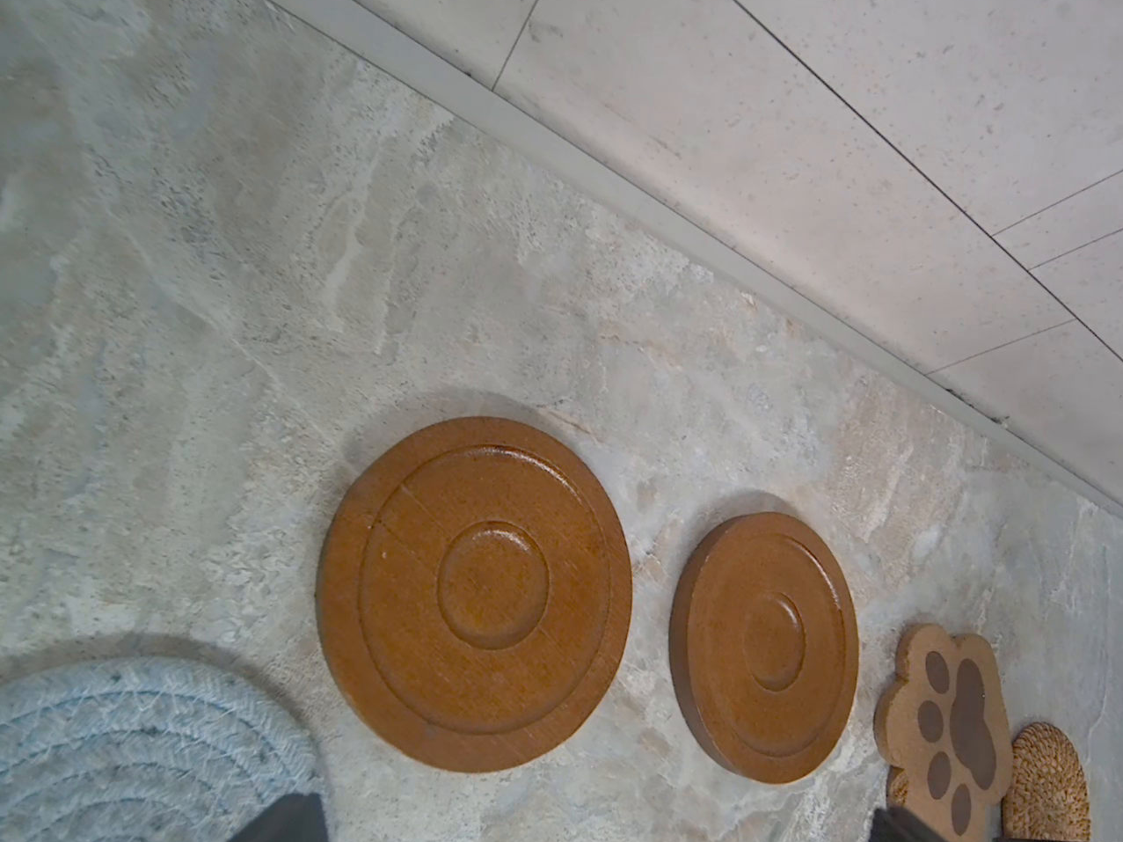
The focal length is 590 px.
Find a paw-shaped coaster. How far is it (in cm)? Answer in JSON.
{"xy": [939, 721], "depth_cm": 32.8}
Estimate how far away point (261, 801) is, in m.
0.17
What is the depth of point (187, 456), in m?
0.17
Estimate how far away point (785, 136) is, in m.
0.27
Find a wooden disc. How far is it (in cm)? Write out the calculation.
Location: (477, 563)
Opposite edges: (317, 594), (630, 594)
Span in the image = 630 - 317 = 313 px
Physical span ≈ 10.8 cm
Distance from the camera = focal length * physical span / span in the image = 590 * 10.8 / 313 = 20.4 cm
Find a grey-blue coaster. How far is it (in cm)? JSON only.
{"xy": [60, 797], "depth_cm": 14.6}
